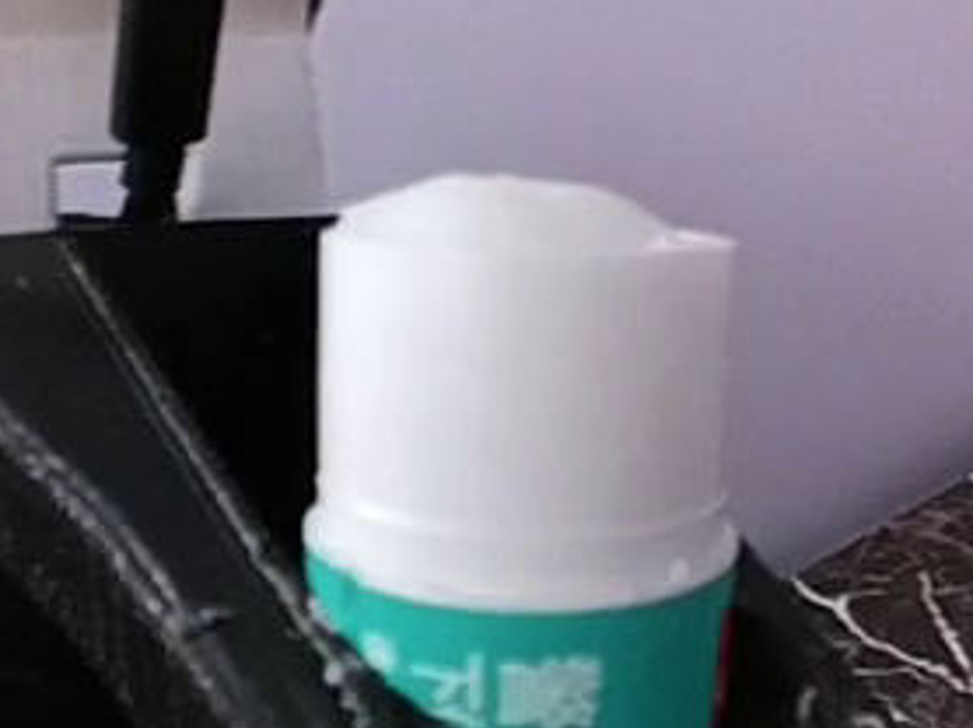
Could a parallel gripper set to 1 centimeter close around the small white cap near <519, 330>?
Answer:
no
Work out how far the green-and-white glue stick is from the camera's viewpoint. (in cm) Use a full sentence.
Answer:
The green-and-white glue stick sits 5.7 centimeters from the camera.
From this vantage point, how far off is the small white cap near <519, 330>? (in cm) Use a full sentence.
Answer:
The camera sees the small white cap near <519, 330> at a depth of 5.5 centimeters.
